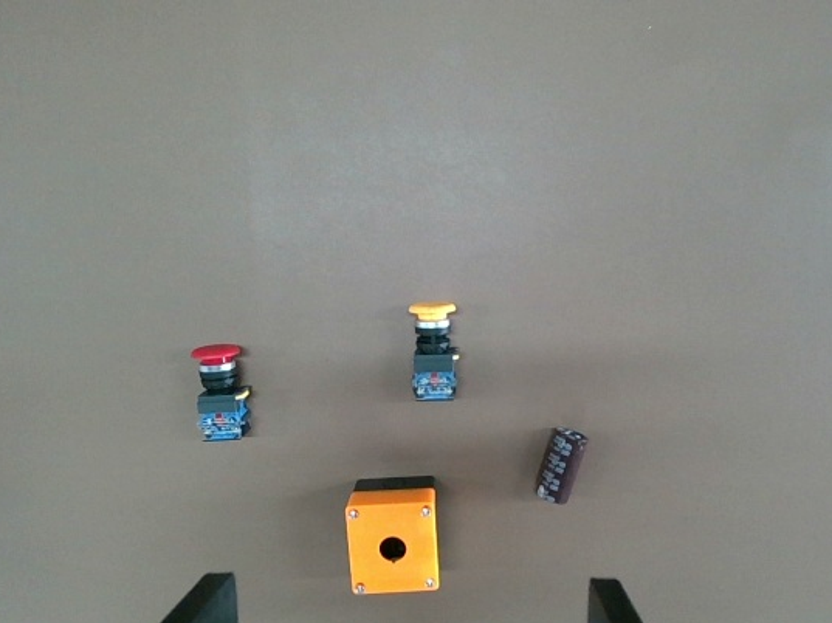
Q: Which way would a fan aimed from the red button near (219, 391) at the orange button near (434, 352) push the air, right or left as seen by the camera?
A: right
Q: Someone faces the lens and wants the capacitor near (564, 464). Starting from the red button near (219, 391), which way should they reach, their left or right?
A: left
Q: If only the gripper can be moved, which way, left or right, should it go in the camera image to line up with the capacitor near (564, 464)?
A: right
